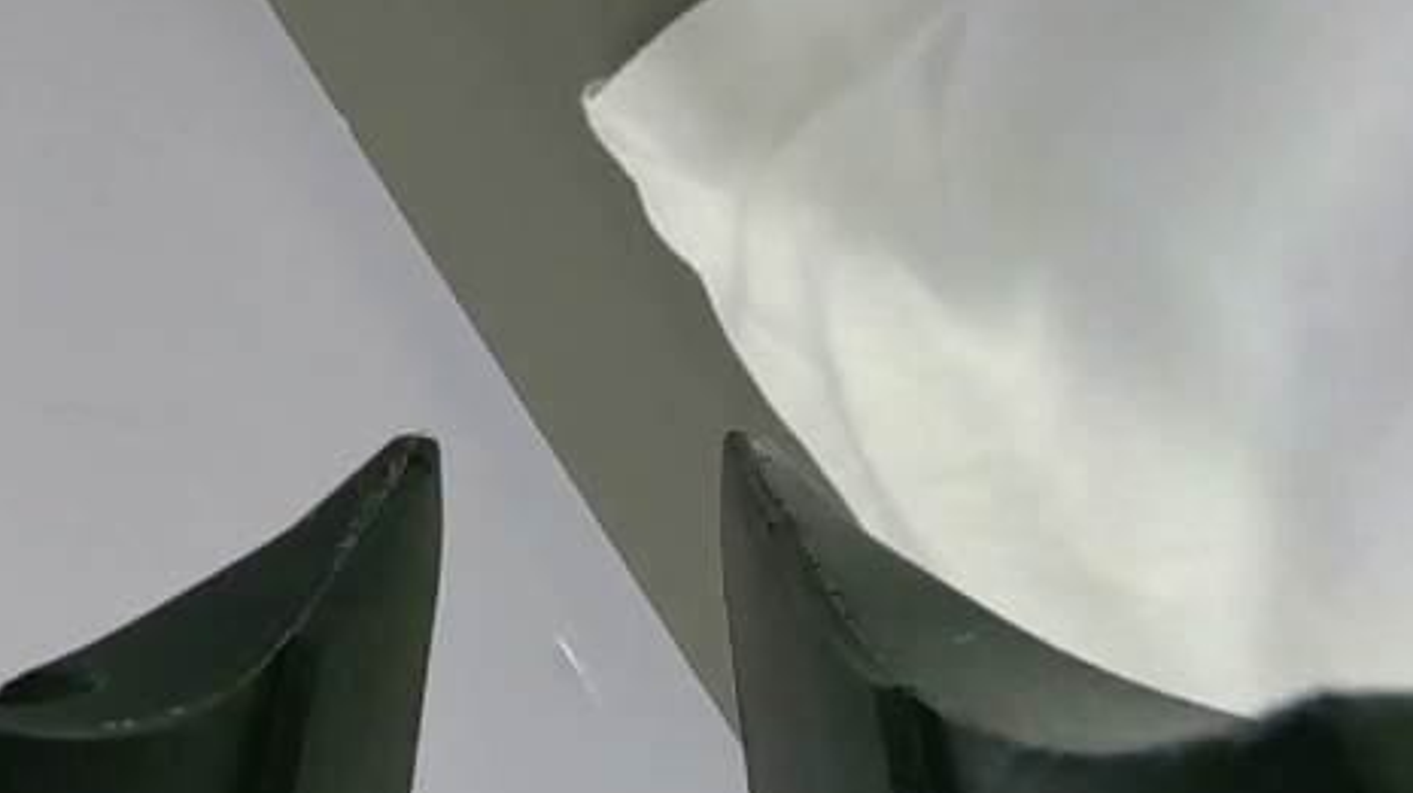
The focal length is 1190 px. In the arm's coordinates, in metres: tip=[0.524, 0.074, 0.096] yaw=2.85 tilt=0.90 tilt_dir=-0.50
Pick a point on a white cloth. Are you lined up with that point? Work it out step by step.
White cloth: at (1083, 165)
Where the gripper would land if lowered vertically: (921, 247)
Offset right in the image ≈ 0.022 m
Offset up in the image ≈ 0.025 m
Image right, in the arm's axes = (cos(yaw), sin(yaw)) = (cos(2.85), sin(2.85)) = (-0.958, 0.287)
Image up, in the arm's axes = (-sin(yaw), cos(yaw)) = (-0.287, -0.958)
Move = offset right × image right + offset up × image up = 0.022 × (-0.958, 0.287) + 0.025 × (-0.287, -0.958) = (-0.028, -0.018) m
New position = tip + move = (0.524, 0.074) + (-0.028, -0.018) = (0.496, 0.056) m
Distance to move = √((-0.028)² + (-0.018)²) = 0.033 m
Lined up (within 0.02 m)? 0.033 ≥ 0.02, so no
